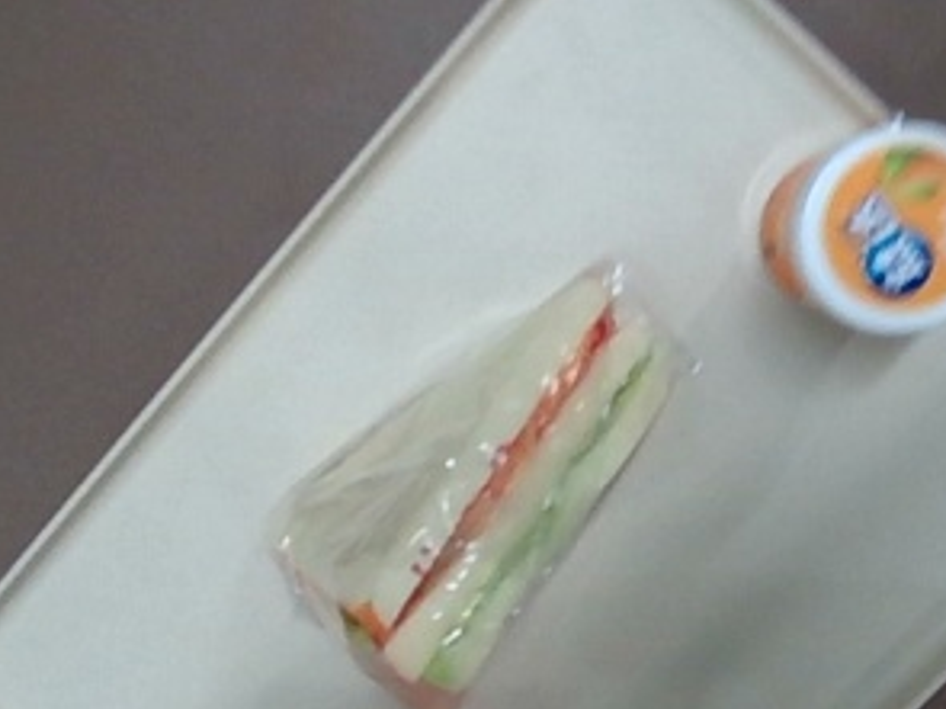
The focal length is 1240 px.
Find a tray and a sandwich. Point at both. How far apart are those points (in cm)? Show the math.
Tray: pixel (117, 652), depth ≈ 44.5 cm
Sandwich: pixel (482, 486), depth ≈ 39.8 cm
Gap in the image plane ≈ 14.7 cm
Depth gap = 44.5 − 39.8 = 4.7 cm
Distance = √(gap in the image plane² + depth gap²) = √(14.7² + 4.7²) = 15.4 cm
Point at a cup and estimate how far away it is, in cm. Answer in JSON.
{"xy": [883, 229], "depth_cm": 32.7}
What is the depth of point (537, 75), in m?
0.403
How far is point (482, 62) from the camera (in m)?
0.403
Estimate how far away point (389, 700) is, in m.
0.445
